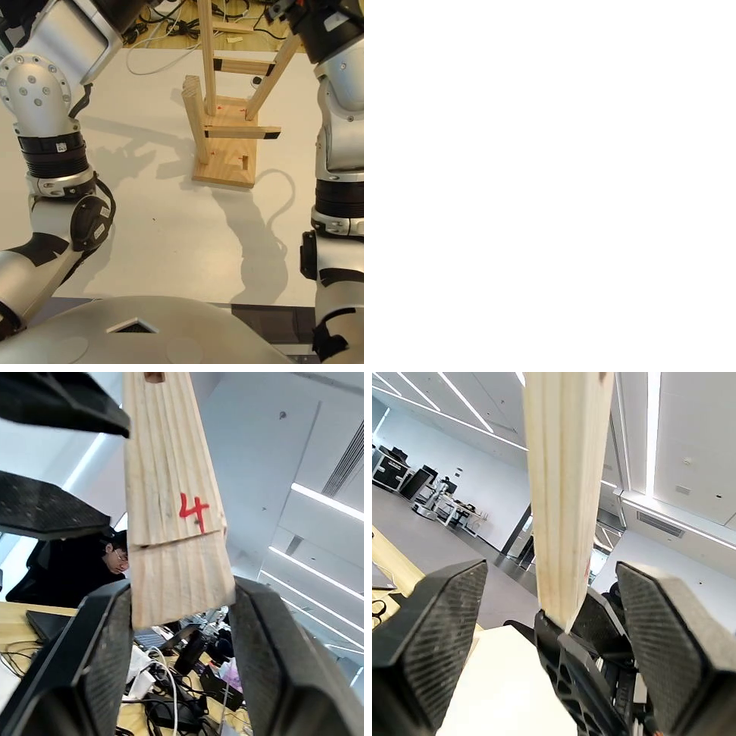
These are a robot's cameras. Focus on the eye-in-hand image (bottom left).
### How far into the scene is the tilted leg located at <171, 509>, counting from the camera?
~4.0 in

### Can you tell me whether the wooden leg located at <168, 441> or the point at <264, 616> is closer to the camera?
the point at <264, 616>

### What's the z-distance of the point at <36, 421> from the camera?
~3.0 in

### Estimate the camera's range to the point at <158, 485>.
~4.2 in

### Can you tell if the point at <108, 589> is more than 8 in away from the camera? Return a boolean.
false

### Can you tell how far the point at <66, 388> is from the camera?
~3.1 in

